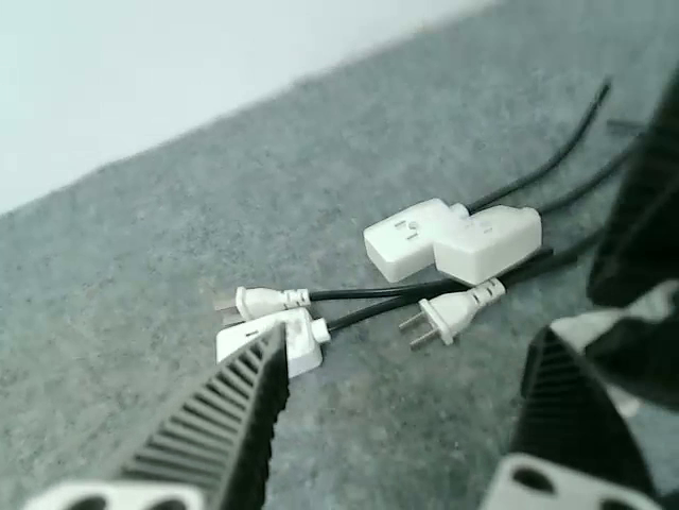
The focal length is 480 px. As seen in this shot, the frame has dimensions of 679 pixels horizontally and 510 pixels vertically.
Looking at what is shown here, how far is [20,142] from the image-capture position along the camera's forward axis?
15.45 inches

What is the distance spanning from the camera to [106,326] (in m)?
0.304

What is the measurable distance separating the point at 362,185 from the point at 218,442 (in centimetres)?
24.4

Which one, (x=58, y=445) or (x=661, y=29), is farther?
(x=661, y=29)

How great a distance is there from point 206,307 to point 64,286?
0.127 m

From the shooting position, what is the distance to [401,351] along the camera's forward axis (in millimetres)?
232

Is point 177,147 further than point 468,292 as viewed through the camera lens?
Yes

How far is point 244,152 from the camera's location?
0.378 meters

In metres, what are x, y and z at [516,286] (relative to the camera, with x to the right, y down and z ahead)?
(0.087, 0.015, 0.235)

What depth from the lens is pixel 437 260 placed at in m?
0.236

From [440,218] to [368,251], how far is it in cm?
4.3

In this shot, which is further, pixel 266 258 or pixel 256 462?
pixel 266 258

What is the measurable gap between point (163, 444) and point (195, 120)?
384 millimetres

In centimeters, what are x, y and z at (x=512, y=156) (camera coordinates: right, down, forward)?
(10.6, -5.9, 28.9)

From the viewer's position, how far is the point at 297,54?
417 millimetres

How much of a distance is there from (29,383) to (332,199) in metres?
0.219

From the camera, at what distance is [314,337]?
0.772 feet

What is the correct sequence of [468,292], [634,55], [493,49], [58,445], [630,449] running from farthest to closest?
[493,49] → [634,55] → [58,445] → [468,292] → [630,449]

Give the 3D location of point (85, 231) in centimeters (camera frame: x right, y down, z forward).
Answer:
(-19.7, -1.9, 37.7)

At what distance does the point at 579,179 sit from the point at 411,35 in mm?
217

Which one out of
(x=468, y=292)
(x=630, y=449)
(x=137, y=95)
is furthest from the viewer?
(x=137, y=95)

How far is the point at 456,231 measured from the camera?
0.771ft

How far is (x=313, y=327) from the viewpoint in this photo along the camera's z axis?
237 mm
